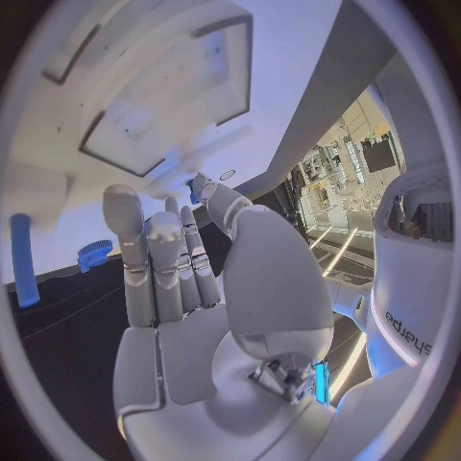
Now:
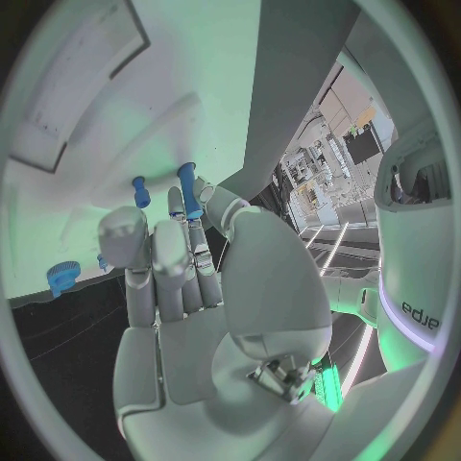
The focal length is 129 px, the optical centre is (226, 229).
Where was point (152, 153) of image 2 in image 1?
[207, 160]
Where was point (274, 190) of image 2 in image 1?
[287, 187]
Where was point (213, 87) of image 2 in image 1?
[264, 119]
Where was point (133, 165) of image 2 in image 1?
[190, 168]
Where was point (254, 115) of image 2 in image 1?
[287, 135]
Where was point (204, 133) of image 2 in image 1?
[247, 148]
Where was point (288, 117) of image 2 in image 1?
[312, 134]
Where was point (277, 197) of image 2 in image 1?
[289, 194]
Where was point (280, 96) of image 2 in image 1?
[310, 122]
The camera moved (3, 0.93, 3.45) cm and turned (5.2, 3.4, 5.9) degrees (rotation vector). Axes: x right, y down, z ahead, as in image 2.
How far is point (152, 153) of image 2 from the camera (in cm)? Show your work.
In image 1: (207, 160)
Lens distortion: too large to triangulate
Depth by eye ≈ 8.9 cm
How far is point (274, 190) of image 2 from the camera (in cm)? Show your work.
In image 1: (287, 187)
Lens distortion: too large to triangulate
Depth by eye ≈ 71.9 cm
